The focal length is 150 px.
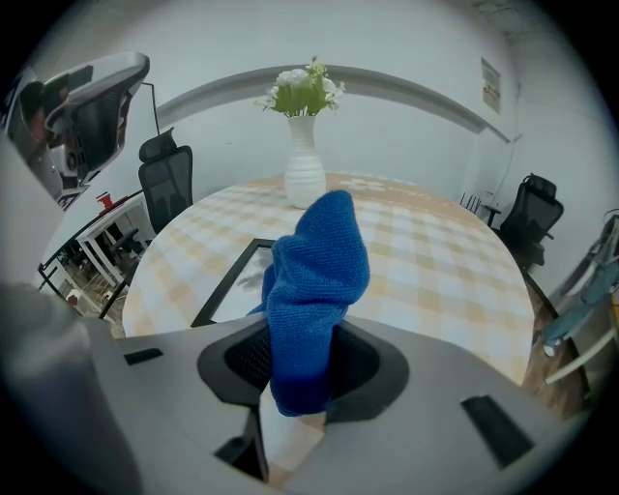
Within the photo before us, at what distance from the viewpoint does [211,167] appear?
111.0 centimetres

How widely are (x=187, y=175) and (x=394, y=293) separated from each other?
1087 millimetres

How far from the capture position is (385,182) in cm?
56.7

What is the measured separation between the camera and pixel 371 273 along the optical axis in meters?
0.177

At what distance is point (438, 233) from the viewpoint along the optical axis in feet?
0.783

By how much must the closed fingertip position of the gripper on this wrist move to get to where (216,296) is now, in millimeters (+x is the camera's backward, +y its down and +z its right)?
(-40, 9, -97)

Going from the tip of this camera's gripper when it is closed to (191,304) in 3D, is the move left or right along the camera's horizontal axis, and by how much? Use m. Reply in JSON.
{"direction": "left", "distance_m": 0.136}

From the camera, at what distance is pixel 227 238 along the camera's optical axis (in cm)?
25.9

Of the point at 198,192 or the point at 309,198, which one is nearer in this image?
the point at 309,198

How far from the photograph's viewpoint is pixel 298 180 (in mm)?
299

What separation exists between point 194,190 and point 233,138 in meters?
0.653

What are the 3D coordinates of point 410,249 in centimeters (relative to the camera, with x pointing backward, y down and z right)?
(-20.7, 1.3, 16.9)

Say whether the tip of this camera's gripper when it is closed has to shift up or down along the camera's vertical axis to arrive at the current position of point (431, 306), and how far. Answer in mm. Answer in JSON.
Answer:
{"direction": "down", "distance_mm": 21}

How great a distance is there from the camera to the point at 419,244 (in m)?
0.217

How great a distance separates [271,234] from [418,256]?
0.250m

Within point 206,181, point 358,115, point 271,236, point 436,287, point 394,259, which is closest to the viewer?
point 436,287

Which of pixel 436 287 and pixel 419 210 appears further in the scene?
pixel 419 210

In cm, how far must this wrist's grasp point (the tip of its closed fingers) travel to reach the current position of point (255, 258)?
11.6

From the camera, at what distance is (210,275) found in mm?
184

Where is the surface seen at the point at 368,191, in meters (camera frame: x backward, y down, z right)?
(-0.444, -0.166, 0.206)

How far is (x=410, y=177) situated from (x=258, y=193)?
144.9 centimetres

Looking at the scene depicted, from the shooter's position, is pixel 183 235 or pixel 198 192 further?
pixel 198 192

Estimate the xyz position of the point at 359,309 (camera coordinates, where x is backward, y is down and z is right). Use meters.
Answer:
(-0.139, 0.071, 0.055)

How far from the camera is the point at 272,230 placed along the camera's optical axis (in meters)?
0.274

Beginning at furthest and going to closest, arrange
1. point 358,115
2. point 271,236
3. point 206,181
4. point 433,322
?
point 206,181 → point 358,115 → point 271,236 → point 433,322

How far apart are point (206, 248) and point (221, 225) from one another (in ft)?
0.275

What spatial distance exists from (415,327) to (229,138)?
150.0cm
